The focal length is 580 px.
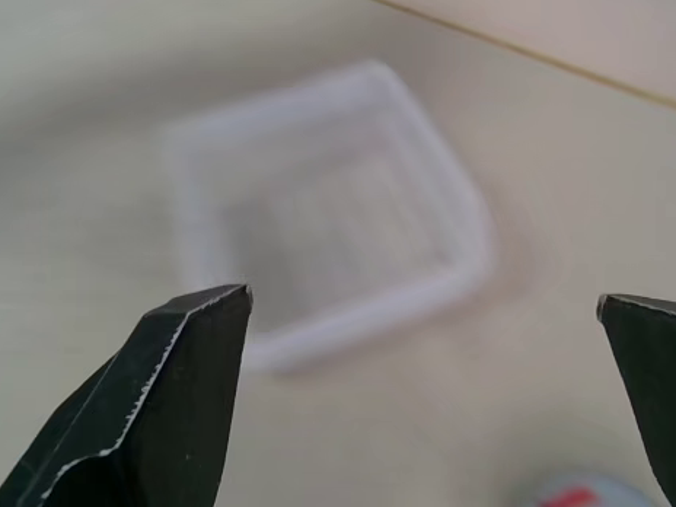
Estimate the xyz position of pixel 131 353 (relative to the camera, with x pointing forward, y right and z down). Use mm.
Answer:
(71, -25, 12)

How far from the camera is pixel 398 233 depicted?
9.27 inches

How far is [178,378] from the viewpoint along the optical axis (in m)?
0.072

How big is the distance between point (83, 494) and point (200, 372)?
0.022 meters

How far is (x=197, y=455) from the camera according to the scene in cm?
7.7

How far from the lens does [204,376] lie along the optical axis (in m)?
0.081

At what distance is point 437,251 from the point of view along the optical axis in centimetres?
22.5

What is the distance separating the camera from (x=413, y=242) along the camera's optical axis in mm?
231

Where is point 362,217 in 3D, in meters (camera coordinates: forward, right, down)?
(0.244, 0.010, -0.015)

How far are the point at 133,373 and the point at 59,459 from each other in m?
0.012

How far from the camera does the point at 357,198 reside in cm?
25.1

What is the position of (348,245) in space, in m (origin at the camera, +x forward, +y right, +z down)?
(0.236, 0.005, -0.003)

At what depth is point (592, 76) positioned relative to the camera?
278mm

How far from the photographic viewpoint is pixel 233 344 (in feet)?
0.317
